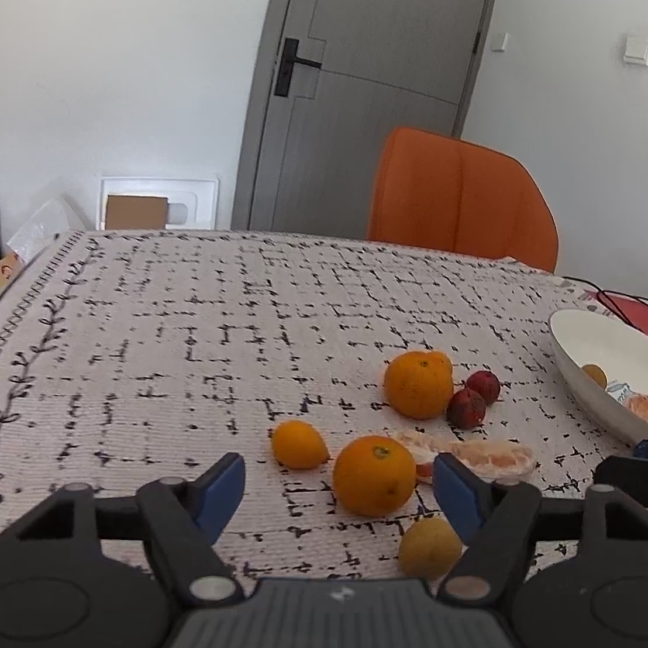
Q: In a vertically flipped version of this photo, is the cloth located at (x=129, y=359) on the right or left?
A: left
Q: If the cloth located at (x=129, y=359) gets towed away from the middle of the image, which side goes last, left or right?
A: right
